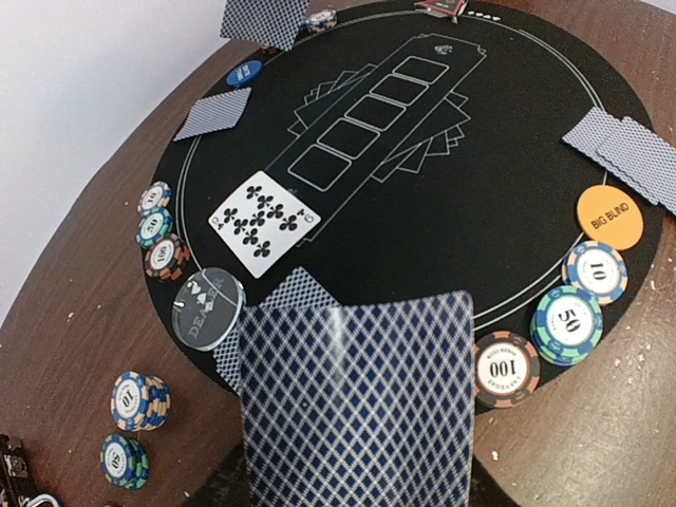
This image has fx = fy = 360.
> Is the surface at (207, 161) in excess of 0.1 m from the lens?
Yes.
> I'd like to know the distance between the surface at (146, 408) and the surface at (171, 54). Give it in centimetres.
47.0 cm.
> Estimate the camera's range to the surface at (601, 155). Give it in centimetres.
20.3 cm.
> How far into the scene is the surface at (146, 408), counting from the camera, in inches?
7.9 in.
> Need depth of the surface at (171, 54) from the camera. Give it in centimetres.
41.3 cm.
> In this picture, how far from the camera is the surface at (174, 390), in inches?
8.8 in.
